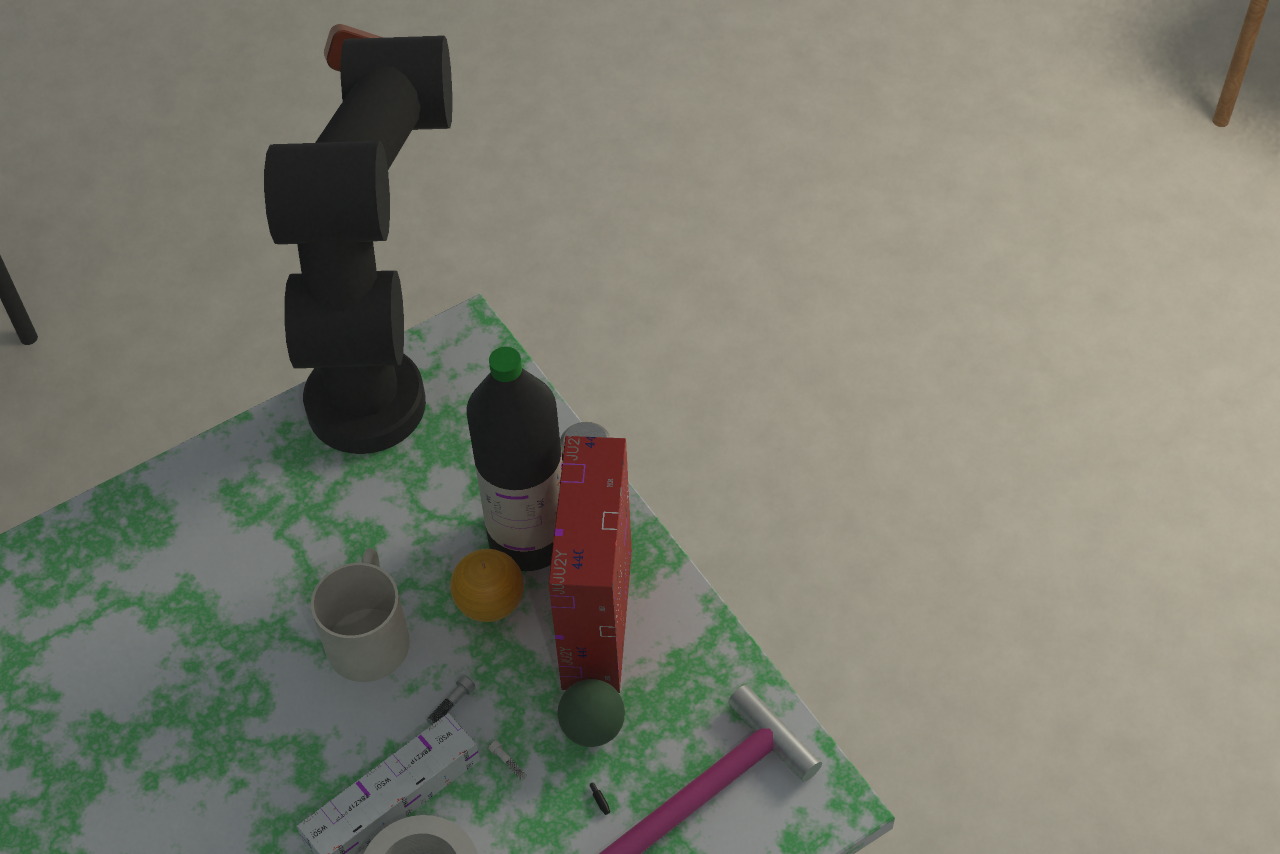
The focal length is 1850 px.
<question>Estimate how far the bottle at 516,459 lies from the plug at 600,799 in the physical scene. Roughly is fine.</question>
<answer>About 0.3 metres, straight-line.</answer>
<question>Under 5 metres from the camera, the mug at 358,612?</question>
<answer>Yes</answer>
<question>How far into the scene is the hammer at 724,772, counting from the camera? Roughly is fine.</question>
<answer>It's about 1.8 metres away.</answer>
